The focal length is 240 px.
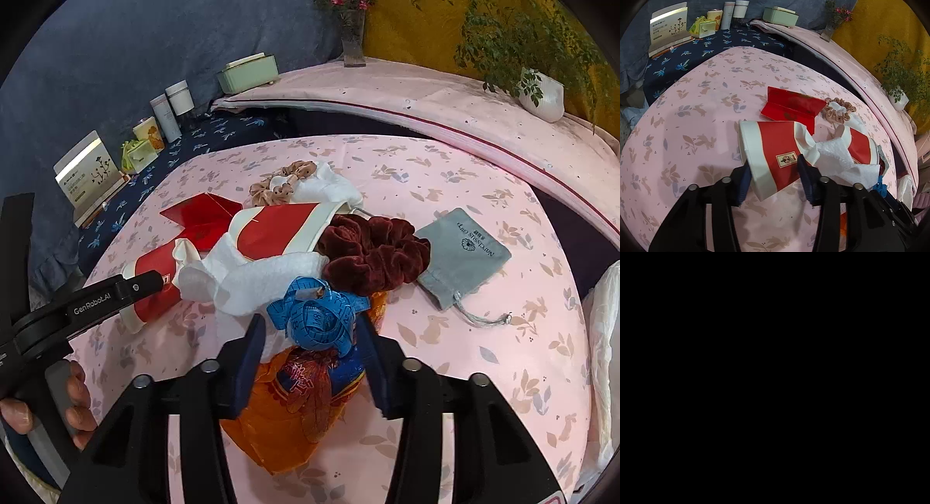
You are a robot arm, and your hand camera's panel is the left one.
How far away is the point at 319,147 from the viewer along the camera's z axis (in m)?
0.334

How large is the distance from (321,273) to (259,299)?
0.039 m

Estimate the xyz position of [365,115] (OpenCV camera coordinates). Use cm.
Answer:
(9.7, -26.3, 37.1)

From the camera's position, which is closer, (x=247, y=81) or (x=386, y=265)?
(x=386, y=265)

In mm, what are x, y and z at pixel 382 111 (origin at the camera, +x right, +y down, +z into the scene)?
(123, -257, 345)

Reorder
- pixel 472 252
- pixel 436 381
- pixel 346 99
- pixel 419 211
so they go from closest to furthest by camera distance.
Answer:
pixel 436 381 → pixel 472 252 → pixel 419 211 → pixel 346 99

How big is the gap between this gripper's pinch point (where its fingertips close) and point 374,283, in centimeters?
4.4

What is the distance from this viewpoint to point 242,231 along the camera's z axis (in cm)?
18.0

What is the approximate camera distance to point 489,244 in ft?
0.569

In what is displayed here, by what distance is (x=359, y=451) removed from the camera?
11.0 cm

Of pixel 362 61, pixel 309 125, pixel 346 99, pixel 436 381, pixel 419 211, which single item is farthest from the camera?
pixel 362 61

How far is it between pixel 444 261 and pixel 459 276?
0.058ft

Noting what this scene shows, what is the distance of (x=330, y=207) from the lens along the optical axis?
17.1 centimetres

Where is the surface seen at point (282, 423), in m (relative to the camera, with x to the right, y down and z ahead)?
(-0.016, 0.088, 0.108)

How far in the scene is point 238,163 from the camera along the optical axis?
367 millimetres

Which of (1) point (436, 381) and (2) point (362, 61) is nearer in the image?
(1) point (436, 381)

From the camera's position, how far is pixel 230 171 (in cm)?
35.2

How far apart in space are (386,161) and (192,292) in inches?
10.64

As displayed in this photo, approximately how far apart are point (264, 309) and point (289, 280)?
0.070 ft

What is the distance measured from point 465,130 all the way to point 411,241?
0.263 m

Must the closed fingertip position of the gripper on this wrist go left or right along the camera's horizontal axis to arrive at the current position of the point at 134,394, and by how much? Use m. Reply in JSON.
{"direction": "left", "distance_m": 0.060}

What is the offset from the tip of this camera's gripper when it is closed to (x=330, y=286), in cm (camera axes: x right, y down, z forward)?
(1.0, -2.1, 1.2)

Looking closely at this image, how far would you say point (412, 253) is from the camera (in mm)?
148

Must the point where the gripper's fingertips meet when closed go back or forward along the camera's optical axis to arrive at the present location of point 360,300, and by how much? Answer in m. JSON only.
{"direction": "forward", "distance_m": 0.020}

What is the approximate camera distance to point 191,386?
6.3cm

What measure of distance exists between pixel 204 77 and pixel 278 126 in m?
0.412

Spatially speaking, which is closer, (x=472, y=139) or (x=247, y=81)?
(x=472, y=139)
